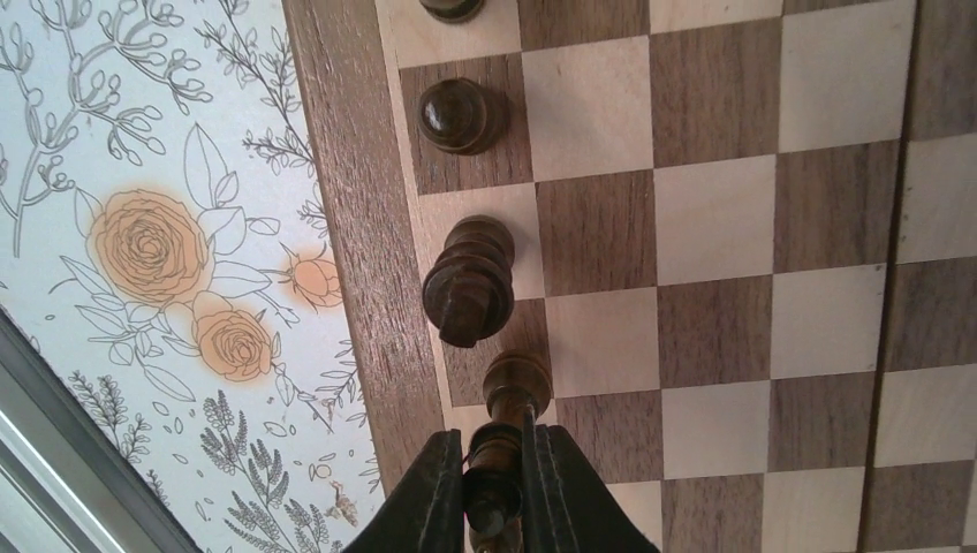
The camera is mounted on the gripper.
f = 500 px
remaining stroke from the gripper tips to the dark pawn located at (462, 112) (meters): 0.014
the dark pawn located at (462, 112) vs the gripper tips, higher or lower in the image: higher
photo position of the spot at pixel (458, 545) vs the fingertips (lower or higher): lower
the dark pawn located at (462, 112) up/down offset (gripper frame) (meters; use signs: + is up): 0.062
